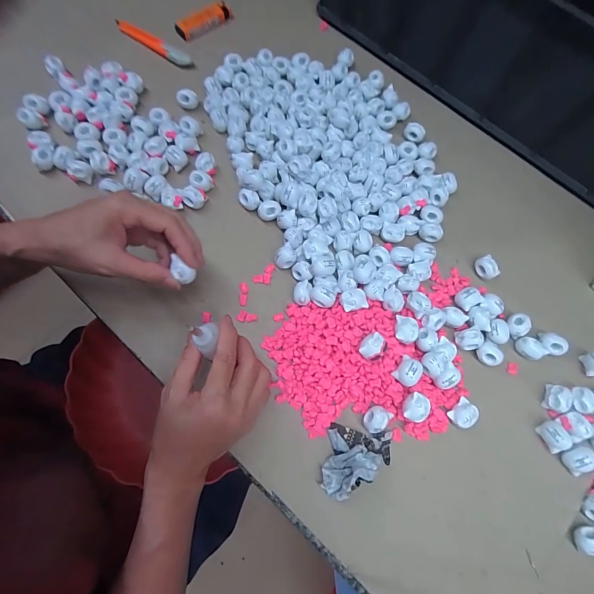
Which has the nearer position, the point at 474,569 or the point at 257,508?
the point at 474,569

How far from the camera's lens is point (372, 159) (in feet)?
1.298

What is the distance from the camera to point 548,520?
0.981ft

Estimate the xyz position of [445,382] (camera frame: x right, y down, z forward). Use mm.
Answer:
(142, 82, 317)

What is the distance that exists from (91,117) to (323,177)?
0.920ft

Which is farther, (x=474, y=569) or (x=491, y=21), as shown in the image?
(x=491, y=21)

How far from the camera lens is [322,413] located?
311mm

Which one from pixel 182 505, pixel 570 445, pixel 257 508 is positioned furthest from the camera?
pixel 257 508

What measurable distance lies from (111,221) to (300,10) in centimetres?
47.5

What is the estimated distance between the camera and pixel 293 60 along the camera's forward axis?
1.439 ft

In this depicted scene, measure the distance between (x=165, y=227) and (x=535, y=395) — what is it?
0.389m

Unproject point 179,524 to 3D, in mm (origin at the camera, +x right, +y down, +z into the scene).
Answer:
(-96, 187, 271)

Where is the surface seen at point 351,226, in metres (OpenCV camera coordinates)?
(0.060, -0.078, 0.368)

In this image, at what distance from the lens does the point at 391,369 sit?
0.317 meters

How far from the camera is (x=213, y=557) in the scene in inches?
34.62

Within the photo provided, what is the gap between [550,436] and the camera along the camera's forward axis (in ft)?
1.025

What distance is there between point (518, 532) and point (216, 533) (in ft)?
1.079

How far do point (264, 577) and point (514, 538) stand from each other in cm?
77.4

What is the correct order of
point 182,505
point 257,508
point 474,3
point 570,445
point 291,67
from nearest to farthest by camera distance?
point 182,505 < point 570,445 < point 474,3 < point 291,67 < point 257,508

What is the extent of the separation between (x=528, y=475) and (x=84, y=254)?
438 millimetres

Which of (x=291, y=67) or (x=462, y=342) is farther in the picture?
(x=291, y=67)

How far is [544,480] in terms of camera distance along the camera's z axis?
1.021 feet

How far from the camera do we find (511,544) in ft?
0.965
